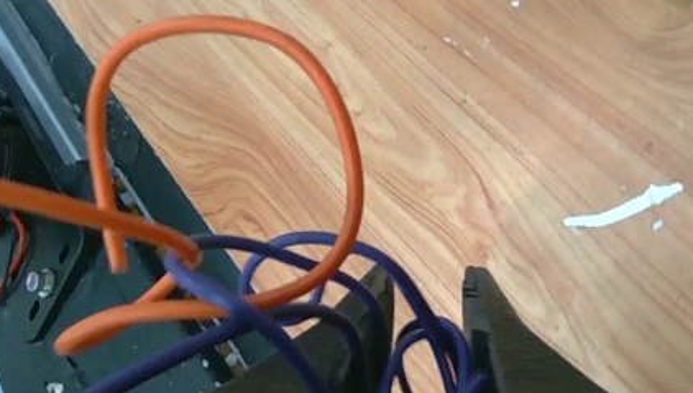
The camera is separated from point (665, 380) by 0.166m.
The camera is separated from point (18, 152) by 0.393m.
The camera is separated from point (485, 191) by 0.210m.
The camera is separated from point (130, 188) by 0.364m.
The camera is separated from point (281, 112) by 0.279m.
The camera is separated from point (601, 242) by 0.182m.
